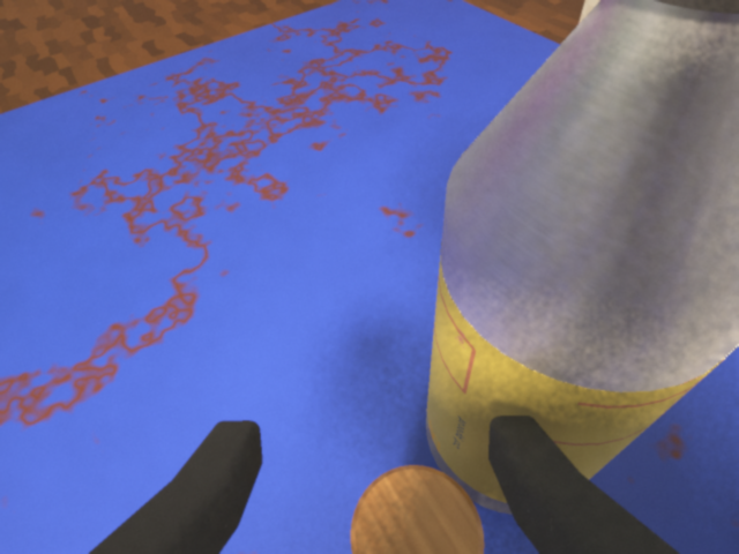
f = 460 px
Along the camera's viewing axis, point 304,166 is 307 mm out.
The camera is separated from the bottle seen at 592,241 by 70 mm.
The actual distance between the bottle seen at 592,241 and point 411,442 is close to 141 mm.
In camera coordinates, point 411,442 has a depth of 189 mm.
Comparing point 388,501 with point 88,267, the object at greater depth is point 88,267.
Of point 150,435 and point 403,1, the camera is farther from point 403,1.
